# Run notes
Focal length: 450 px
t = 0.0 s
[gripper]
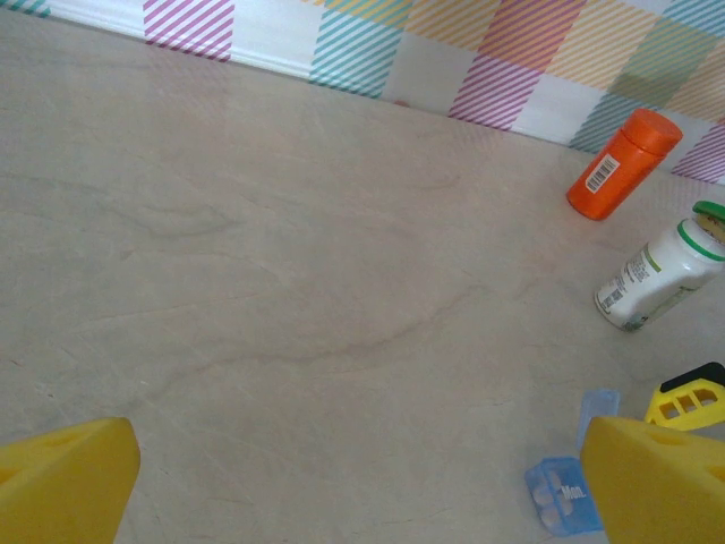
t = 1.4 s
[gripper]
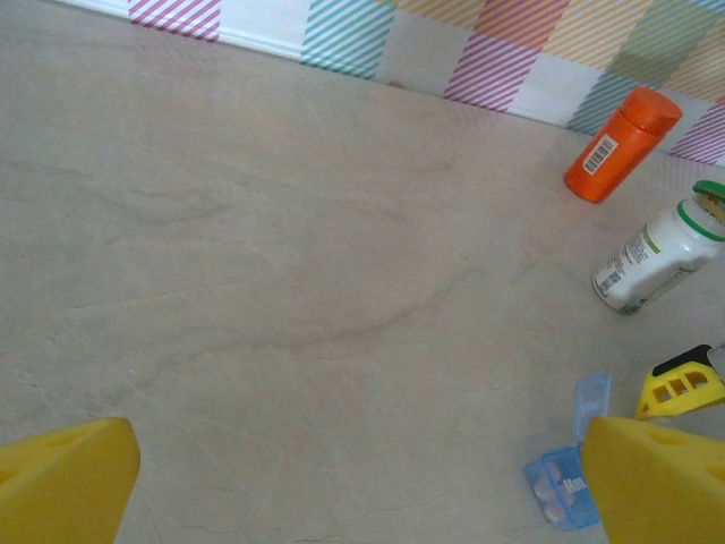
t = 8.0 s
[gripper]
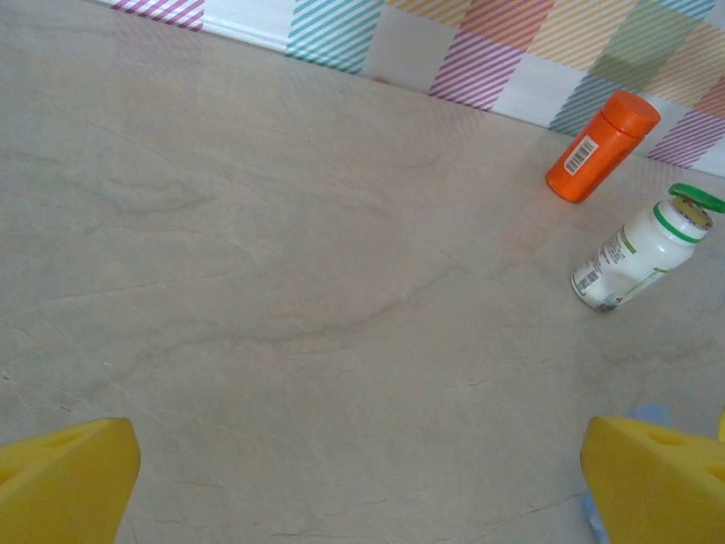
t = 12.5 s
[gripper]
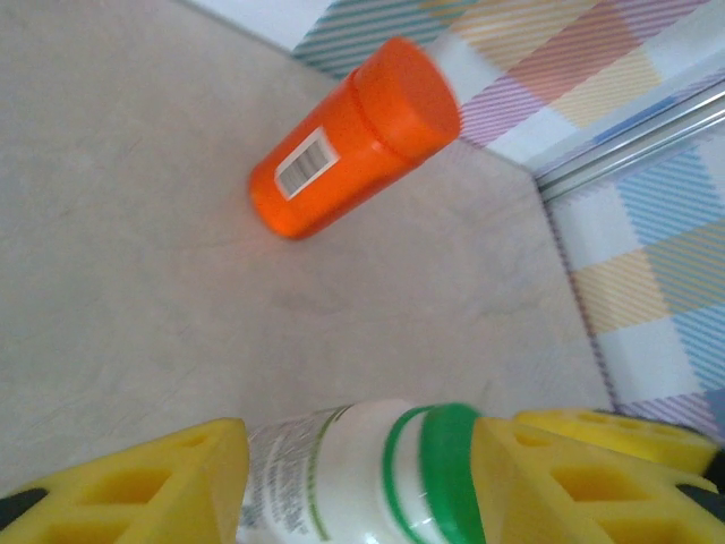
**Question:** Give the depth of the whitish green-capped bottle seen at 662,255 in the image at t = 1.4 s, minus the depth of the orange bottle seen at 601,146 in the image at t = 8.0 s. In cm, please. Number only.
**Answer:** -10.4

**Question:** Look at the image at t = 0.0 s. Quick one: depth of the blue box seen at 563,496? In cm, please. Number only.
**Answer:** 25.0

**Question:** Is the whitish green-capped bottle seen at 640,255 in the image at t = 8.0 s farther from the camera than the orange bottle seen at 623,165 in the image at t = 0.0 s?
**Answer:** no

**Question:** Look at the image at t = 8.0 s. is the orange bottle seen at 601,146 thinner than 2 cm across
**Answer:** no

